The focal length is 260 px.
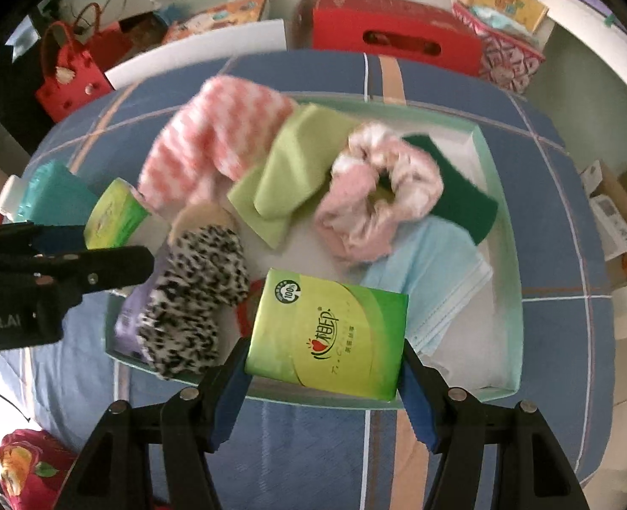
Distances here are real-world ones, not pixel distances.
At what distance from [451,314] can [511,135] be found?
0.263 meters

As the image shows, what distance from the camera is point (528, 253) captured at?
173 millimetres

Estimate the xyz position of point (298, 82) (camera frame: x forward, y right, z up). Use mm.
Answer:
(264, -19, 207)

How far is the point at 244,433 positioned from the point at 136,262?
0.129 meters

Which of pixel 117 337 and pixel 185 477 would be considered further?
pixel 117 337

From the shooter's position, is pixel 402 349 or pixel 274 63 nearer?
pixel 402 349

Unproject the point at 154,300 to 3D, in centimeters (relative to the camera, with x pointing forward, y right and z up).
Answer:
(12.5, -8.9, -2.4)

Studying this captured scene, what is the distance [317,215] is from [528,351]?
0.643ft

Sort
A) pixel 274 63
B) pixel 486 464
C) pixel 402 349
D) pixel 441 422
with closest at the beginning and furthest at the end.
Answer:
1. pixel 441 422
2. pixel 402 349
3. pixel 486 464
4. pixel 274 63

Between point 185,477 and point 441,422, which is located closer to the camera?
point 185,477

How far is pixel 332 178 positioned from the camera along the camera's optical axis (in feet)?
0.549

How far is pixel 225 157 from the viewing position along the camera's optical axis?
0.171 metres

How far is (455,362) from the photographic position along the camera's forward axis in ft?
0.494

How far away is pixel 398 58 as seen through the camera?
298 mm

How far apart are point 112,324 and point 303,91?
295mm

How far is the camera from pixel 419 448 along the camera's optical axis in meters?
0.131

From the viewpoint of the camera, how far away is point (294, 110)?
16.7 cm

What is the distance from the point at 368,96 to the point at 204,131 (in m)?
0.191

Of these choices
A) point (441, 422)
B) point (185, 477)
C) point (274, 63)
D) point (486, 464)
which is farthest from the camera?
point (274, 63)

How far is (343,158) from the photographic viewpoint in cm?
15.2

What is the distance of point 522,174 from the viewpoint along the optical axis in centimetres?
20.4

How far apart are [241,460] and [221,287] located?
0.401 feet

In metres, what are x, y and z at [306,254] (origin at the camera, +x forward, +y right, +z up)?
(0.182, -0.005, 0.000)
